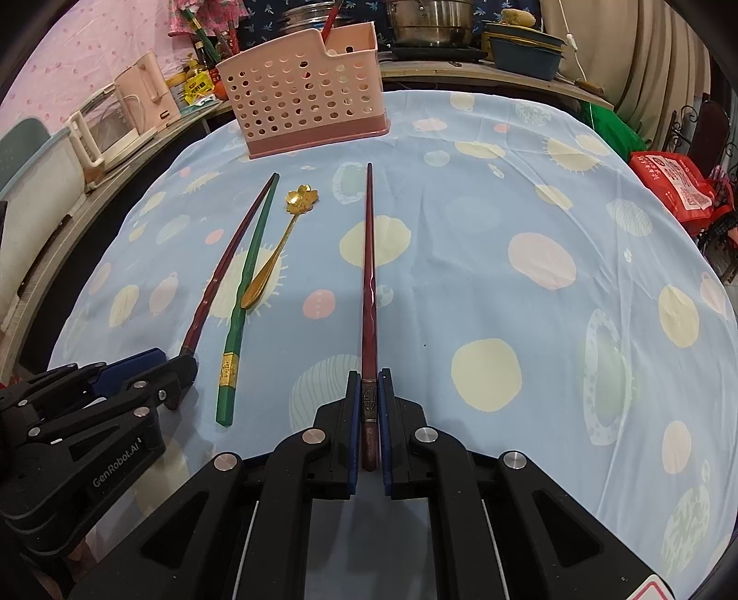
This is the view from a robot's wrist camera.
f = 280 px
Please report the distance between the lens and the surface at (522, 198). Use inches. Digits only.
7
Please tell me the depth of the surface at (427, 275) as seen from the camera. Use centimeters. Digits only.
16
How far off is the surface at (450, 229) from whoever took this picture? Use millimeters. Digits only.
176
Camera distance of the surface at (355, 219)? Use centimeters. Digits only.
20
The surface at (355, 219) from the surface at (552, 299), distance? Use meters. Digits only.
0.14
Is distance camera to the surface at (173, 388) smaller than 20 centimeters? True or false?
True
